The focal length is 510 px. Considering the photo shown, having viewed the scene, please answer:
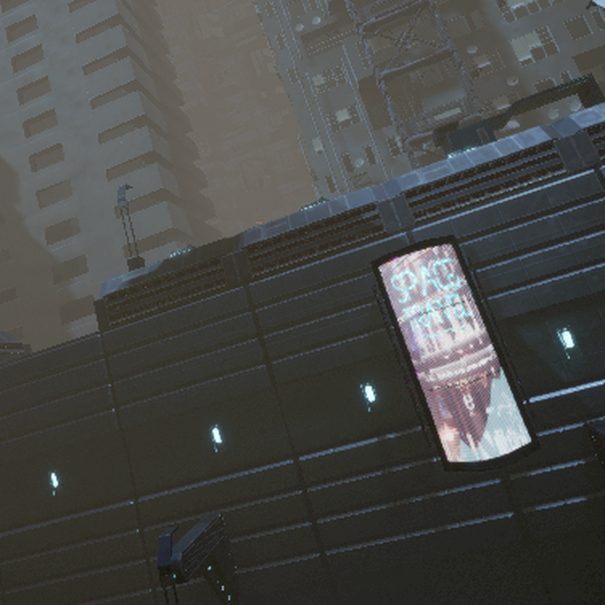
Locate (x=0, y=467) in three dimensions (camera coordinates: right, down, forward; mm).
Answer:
(-11799, 6320, 19997)

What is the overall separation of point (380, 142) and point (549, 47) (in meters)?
11.3

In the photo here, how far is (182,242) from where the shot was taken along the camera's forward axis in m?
38.5

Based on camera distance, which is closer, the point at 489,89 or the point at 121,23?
the point at 489,89

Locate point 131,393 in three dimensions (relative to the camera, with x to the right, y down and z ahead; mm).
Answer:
(-6367, 3242, 19017)

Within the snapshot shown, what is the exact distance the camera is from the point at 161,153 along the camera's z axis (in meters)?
36.3

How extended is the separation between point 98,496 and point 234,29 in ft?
224

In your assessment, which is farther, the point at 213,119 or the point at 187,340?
the point at 213,119

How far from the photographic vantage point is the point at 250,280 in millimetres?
18901

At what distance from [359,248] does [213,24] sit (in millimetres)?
64892

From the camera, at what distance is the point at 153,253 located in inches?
1352

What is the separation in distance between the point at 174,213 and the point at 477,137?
2196 cm

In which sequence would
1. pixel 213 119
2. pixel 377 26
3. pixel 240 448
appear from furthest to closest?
pixel 213 119 → pixel 377 26 → pixel 240 448

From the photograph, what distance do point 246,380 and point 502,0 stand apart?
29197 millimetres

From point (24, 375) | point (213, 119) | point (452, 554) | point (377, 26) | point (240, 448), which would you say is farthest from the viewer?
point (213, 119)

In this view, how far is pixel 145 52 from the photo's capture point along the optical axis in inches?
1562

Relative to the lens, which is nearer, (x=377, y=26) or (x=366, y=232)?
(x=366, y=232)

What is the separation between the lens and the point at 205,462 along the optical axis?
18660mm

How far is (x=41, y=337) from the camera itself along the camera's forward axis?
3549cm

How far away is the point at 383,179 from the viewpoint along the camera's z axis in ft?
105

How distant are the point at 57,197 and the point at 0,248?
5793 millimetres

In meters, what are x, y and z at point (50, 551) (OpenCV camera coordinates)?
(-9.24, 8.88, 19.31)

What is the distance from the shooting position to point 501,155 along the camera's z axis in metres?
17.7
